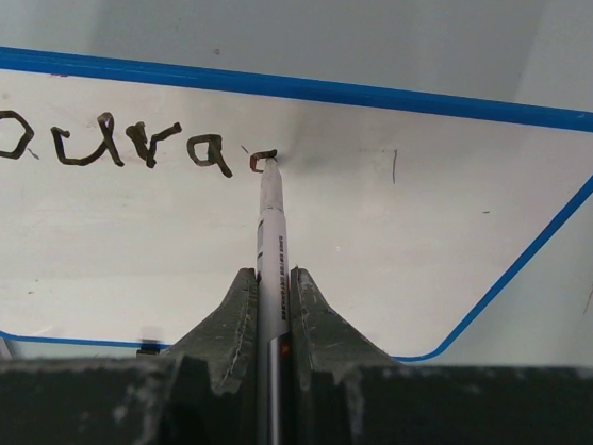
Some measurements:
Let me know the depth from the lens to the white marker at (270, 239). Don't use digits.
fourteen centimetres
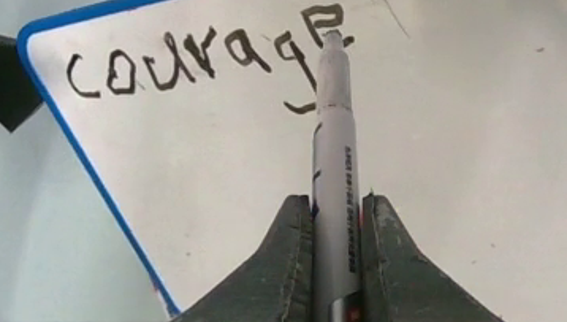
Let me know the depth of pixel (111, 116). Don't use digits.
thirty-six centimetres
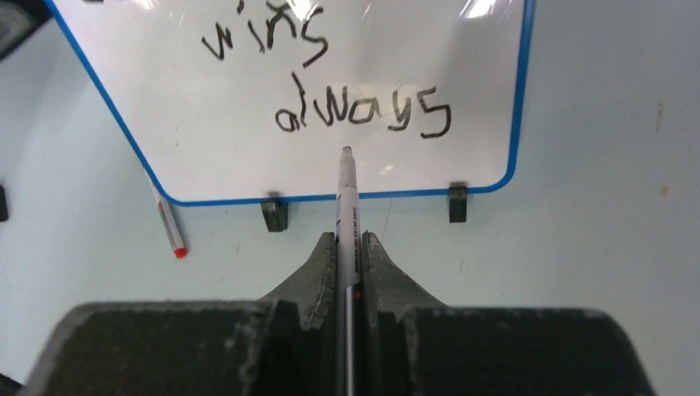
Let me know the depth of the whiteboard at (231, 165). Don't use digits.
twenty-nine centimetres
